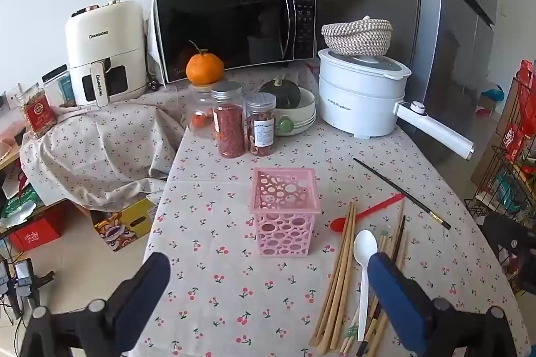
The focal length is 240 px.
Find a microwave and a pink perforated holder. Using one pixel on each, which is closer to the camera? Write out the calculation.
Microwave: at (247, 22), depth ≈ 50.1 cm
Pink perforated holder: at (285, 228), depth ≈ 27.2 cm
Comparison: 27.2 < 50.1
Answer: pink perforated holder
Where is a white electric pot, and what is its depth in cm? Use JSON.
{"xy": [360, 89], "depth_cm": 44.4}
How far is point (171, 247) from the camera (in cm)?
32.4
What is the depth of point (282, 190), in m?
0.32
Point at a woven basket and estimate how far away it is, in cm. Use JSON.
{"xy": [364, 37], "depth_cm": 40.1}
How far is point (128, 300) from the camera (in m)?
0.07
